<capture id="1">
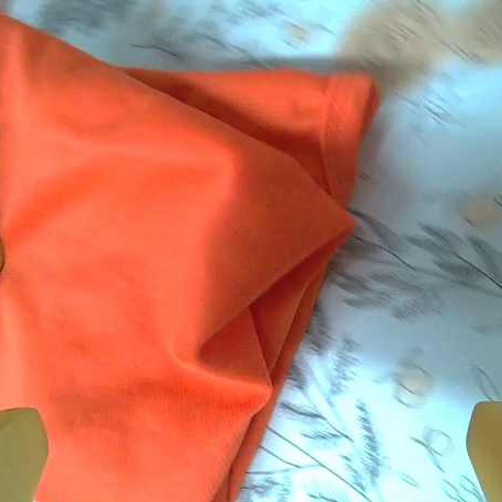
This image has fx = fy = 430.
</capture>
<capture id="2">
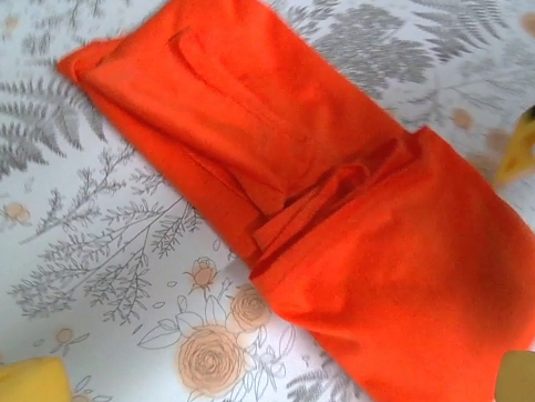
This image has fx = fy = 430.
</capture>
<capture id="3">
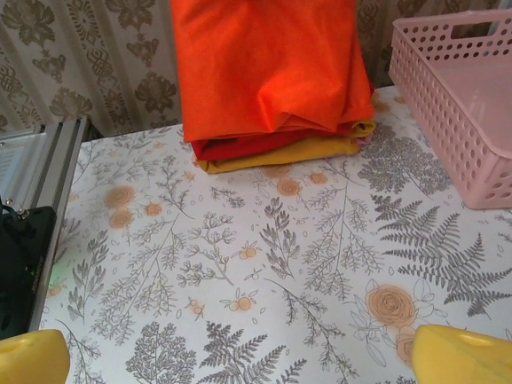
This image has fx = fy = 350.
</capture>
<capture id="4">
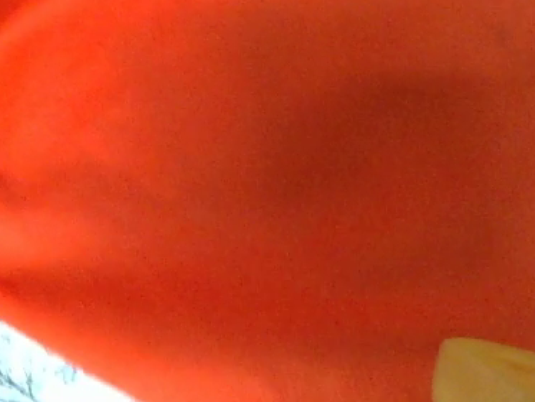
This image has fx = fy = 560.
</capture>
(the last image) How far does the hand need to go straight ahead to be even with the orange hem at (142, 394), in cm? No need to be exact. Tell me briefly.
Something like 5 cm.

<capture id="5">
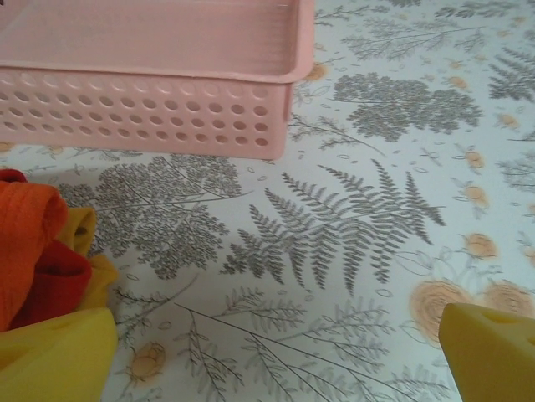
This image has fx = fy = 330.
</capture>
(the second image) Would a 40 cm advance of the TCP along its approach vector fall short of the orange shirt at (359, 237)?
no

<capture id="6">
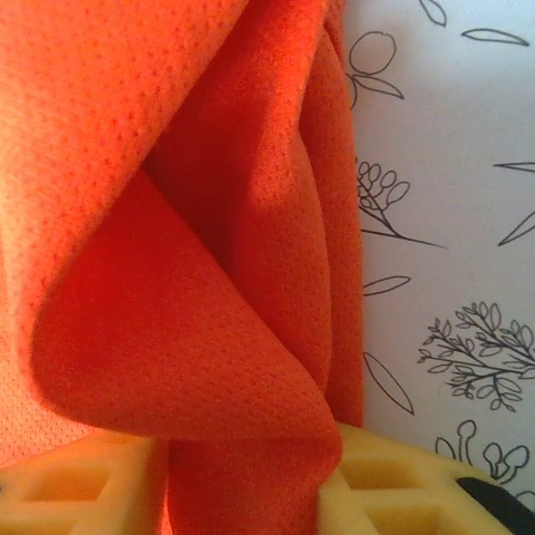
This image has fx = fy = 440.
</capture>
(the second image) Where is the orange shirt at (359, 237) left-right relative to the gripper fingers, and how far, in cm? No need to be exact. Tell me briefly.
I'd say 5 cm to the right.

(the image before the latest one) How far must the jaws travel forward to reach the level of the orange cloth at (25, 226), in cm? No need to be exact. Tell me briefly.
Around 4 cm forward.

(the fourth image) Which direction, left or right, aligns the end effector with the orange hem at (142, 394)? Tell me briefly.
Looks like left.

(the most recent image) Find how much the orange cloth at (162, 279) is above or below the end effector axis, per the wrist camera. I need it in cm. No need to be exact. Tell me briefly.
That's 4 cm up, gripper frame.

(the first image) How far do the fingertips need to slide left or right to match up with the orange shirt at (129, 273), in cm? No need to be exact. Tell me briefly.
Approximately 5 cm to the left.

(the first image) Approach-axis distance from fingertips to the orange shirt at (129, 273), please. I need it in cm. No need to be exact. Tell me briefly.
7 cm in the pointing direction.

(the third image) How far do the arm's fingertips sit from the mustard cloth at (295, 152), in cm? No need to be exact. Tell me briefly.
Approximately 36 cm.

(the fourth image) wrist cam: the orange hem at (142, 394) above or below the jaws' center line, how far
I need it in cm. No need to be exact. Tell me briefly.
Nudge it 6 cm down.

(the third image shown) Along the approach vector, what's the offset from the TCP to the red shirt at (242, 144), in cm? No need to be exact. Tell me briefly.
The red shirt at (242, 144) is 33 cm ahead.

